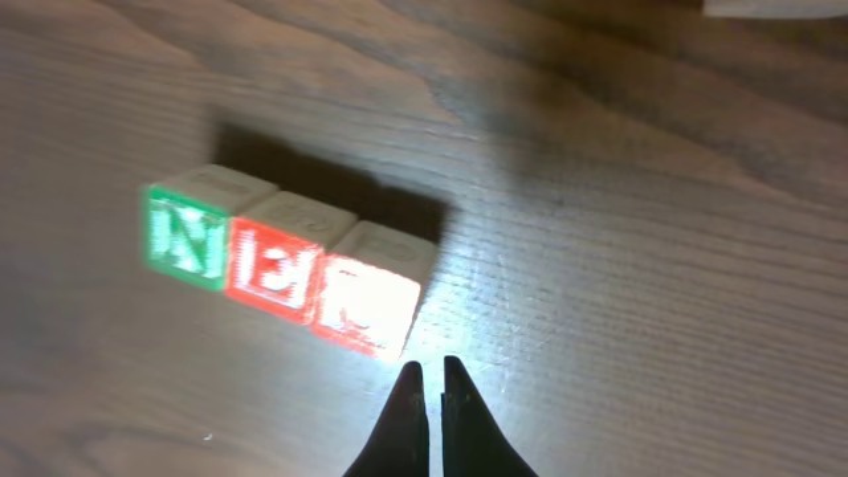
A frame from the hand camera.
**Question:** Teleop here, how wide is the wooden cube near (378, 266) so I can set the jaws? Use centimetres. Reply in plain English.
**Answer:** Something like 2.9 centimetres.

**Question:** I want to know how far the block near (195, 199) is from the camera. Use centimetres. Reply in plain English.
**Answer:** 13.0 centimetres.

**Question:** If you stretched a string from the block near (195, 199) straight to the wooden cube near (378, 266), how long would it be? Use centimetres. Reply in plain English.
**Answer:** Estimated: 6.0 centimetres.

